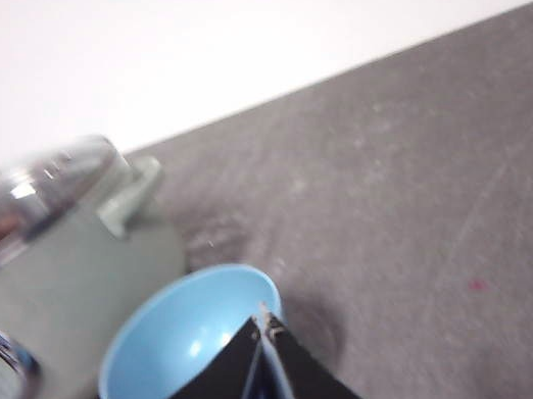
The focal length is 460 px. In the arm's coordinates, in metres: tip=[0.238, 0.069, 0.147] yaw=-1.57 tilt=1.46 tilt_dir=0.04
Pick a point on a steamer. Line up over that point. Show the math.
Steamer: at (52, 291)
Where the gripper would land: below the image
Error right in the image ≈ -0.156 m
Error up in the image ≈ 0.140 m
Image right, in the arm's axes = (cos(yaw), sin(yaw)) = (cos(-1.57), sin(-1.57)) = (0.001, -1.000)
Image up, in the arm's axes = (-sin(yaw), cos(yaw)) = (1.000, 0.001)
Move = error right × image right + error up × image up = -0.156 × (0.001, -1.000) + 0.140 × (1.000, 0.001) = (0.140, 0.156) m
New position = tip + move = (0.238, 0.069) + (0.140, 0.156) = (0.378, 0.225) m
Distance to move = √(0.140² + 0.156²) = 0.210 m
Lined up before the move (within 0.02 m)? 0.210 ≥ 0.02, so no
